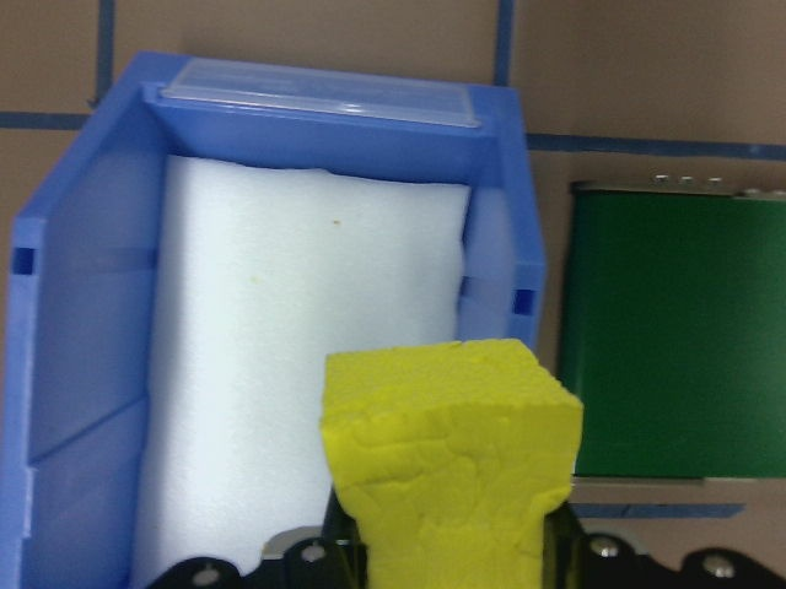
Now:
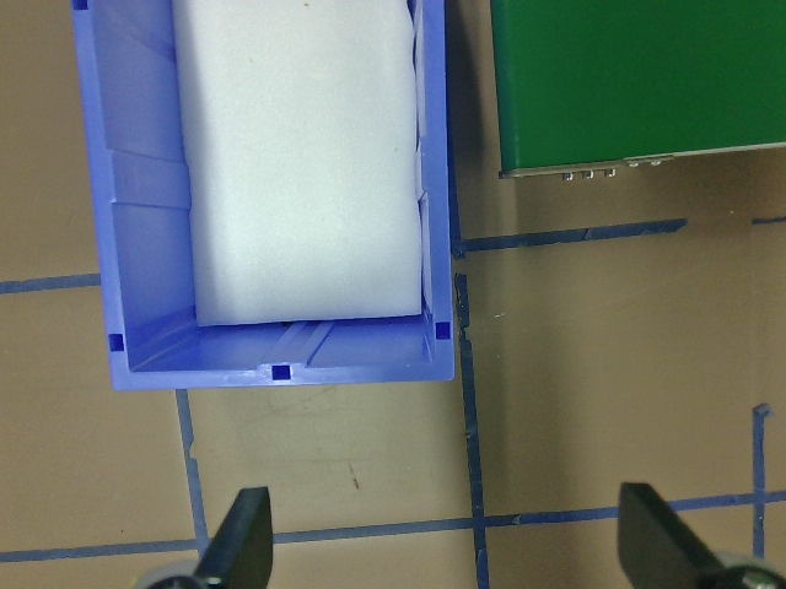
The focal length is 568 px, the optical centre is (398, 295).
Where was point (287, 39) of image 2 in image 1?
[304, 258]
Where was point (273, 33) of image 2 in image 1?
[286, 248]
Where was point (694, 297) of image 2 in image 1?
out of view
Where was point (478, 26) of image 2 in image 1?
hidden
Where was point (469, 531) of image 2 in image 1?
out of view
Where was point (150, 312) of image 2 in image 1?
out of view
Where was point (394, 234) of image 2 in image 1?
hidden
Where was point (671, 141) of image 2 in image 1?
[762, 467]
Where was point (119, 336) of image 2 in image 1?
out of view
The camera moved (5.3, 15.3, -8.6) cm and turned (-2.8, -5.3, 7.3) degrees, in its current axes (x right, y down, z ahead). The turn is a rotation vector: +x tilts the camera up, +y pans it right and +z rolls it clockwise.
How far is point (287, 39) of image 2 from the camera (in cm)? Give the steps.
Match in image 1: (304, 258)
Lens distortion: small
With the camera's turn undone = (304, 258) rotated by (2.8, 5.3, -7.3) degrees = (351, 239)
Shift in y = 239 - 39 = 200 px
Pixels from centre = 239 - 295 = -56 px
Depth = (focal length * move down - pixels from centre * move ahead) / shift = (568 * 15.3 - (-56) * (-8.6)) / 200 = (8690.4 - 481.6) / 200 = 8208.8 / 200 = 41.0 cm
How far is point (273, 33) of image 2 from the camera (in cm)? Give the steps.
Match in image 1: (286, 248)
Lens distortion: small
With the camera's turn undone = (286, 248) rotated by (2.8, 5.3, -7.3) degrees = (332, 232)
Shift in y = 232 - 33 = 199 px
Pixels from centre = 232 - 295 = -63 px
Depth = (focal length * move down - pixels from centre * move ahead) / shift = (568 * 15.3 - (-63) * (-8.6)) / 199 = (8690.4 - 541.8) / 199 = 8148.6 / 199 = 40.9 cm
